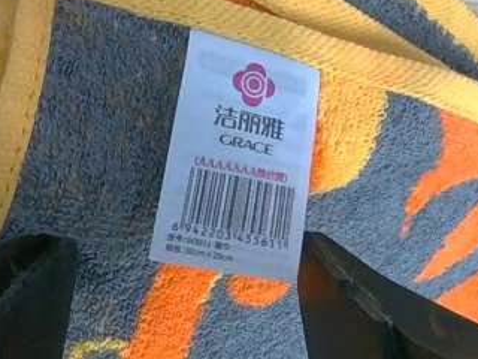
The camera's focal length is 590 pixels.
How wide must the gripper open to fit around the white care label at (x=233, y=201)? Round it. ~3 centimeters
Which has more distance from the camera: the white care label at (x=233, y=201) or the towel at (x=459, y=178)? the towel
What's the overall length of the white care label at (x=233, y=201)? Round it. ~5 centimeters
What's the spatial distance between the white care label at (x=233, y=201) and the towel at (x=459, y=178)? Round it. ~8 centimeters
